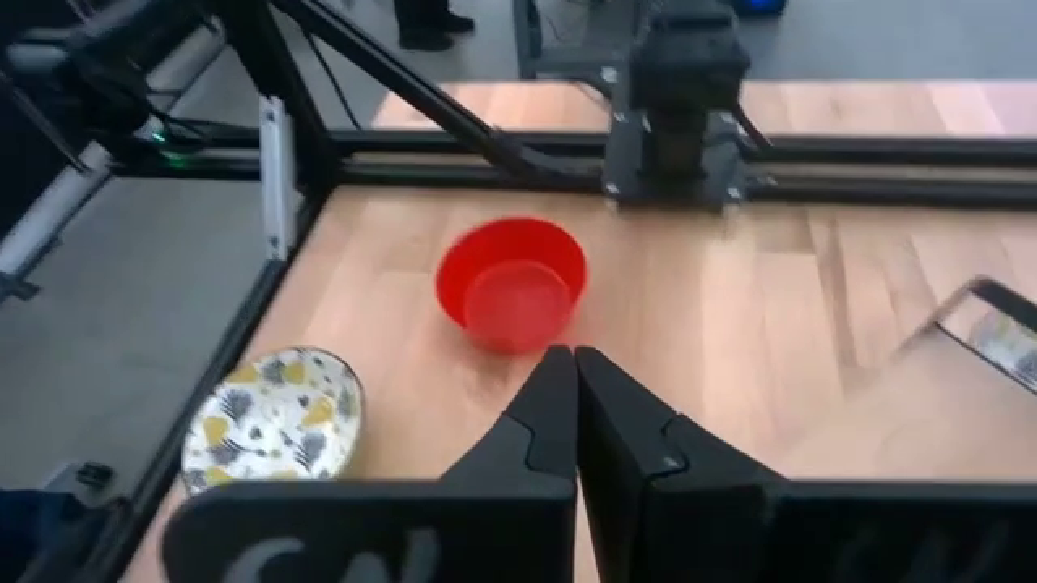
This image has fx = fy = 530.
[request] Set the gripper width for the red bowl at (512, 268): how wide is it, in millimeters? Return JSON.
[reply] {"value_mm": 118}
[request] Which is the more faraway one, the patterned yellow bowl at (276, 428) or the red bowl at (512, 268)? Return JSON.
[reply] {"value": "red bowl"}
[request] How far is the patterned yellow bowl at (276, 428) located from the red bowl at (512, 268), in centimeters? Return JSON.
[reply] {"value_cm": 23.0}
